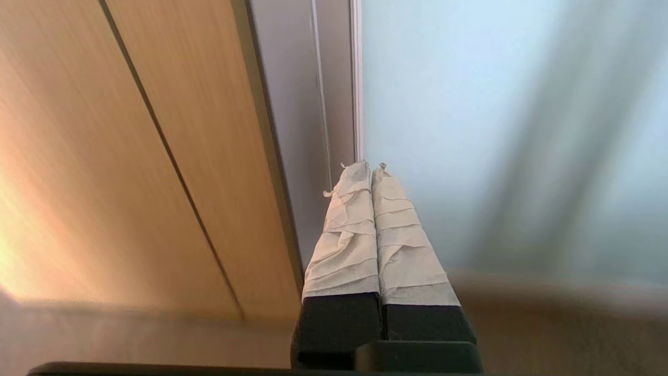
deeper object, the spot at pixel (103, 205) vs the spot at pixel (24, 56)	the spot at pixel (103, 205)
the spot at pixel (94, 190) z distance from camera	0.621 meters
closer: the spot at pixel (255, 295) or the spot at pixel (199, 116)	the spot at pixel (199, 116)
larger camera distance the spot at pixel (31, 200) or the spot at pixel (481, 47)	the spot at pixel (31, 200)
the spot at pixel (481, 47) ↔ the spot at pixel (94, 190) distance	0.690 meters
